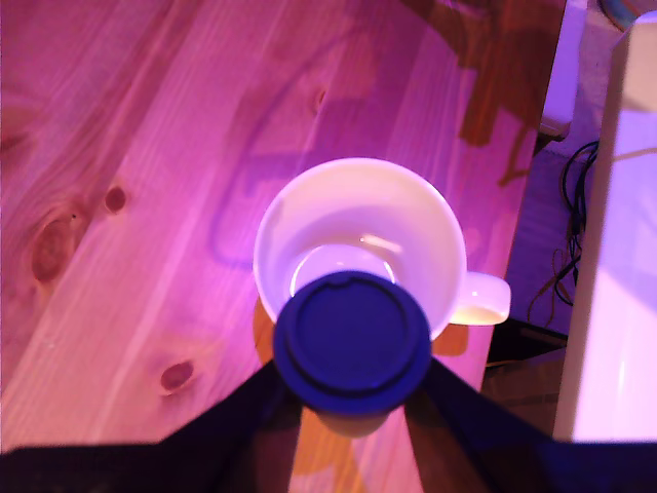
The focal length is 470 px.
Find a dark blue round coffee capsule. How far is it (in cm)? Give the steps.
Pixel: (352, 343)
Opposite edges: (273, 344), (429, 344)
Apparent size = 429 - 273 = 156 px
Actual size: about 2.9 cm
Depth = focal length * actual size / apparent size = 470 * 2.9 / 156 = 8.7 cm
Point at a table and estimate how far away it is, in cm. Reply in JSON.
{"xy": [154, 153], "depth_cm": 26.8}
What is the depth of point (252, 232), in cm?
26.1
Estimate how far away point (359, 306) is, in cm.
9.0
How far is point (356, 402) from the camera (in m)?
0.080
